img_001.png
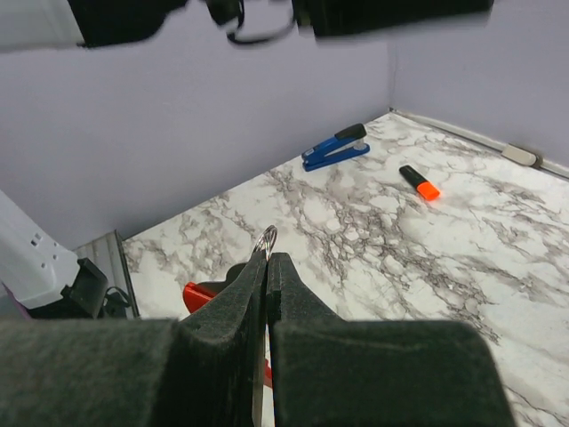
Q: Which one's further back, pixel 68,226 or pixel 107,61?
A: The farther one is pixel 68,226.
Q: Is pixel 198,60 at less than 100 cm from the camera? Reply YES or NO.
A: YES
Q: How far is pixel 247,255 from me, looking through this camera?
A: Close to 60.2 cm.
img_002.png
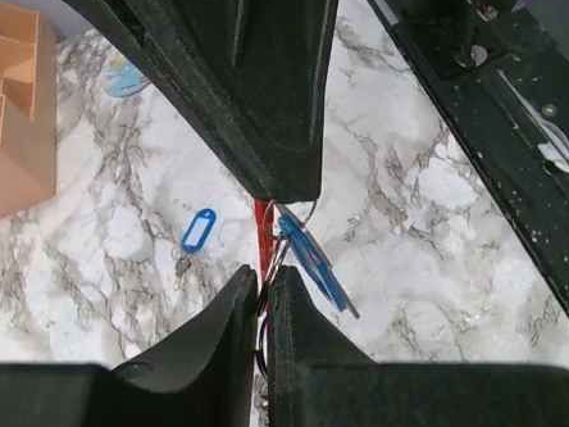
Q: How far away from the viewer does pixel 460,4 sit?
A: The depth is 52.2 cm.
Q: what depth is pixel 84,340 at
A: 45.2 cm from the camera.
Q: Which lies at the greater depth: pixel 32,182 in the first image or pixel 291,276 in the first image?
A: Pixel 32,182 in the first image, by depth.
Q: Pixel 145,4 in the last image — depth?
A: Pixel 145,4 in the last image sits about 10.5 cm away.
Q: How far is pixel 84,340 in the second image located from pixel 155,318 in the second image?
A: Somewhere around 6.9 cm.
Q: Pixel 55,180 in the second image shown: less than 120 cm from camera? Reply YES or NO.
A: YES
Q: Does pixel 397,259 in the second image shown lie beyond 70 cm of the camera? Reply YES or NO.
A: NO
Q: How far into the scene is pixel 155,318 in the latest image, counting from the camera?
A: That's 44.4 cm.
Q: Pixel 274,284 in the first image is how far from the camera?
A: That's 10.3 cm.
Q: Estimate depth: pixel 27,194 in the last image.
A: Looks like 55.0 cm.
